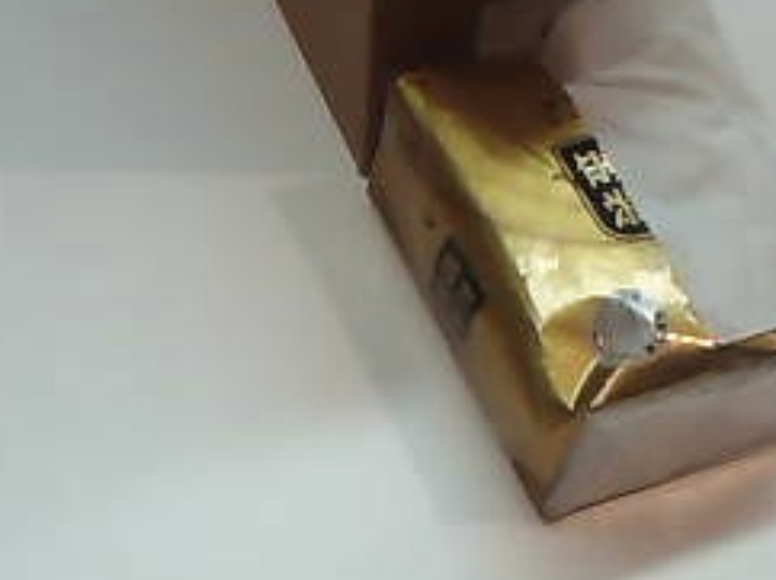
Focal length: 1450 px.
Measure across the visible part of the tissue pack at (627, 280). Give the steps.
True span ≈ 13.8 cm
Opposite edges: (513, 63), (722, 460)
Apparent span = sqrt((722 - 513)^2 + (460 - 63)^2) = 449 px
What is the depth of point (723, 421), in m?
0.435
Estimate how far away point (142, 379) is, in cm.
44.4
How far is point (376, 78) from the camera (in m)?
0.460
